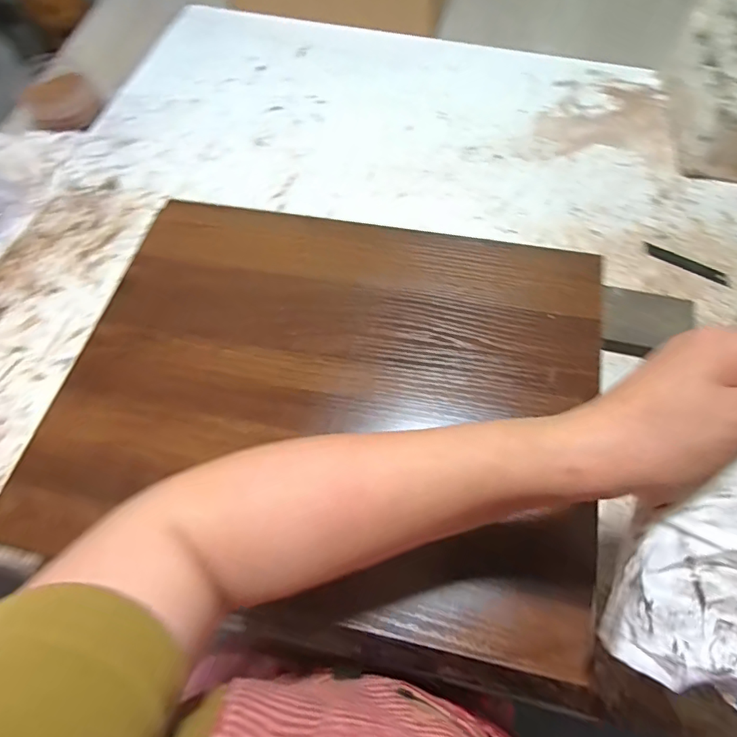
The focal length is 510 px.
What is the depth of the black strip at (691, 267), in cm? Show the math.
Edges: (643, 247), (729, 281)
Physical size ≈ 10.8 cm
Size in the image = sqrt((729 - 643)^2 + (281 - 247)^2) = 92 px
Depth = focal length * physical size / size in the image = 510 * 10.8 / 92 = 59.9 cm
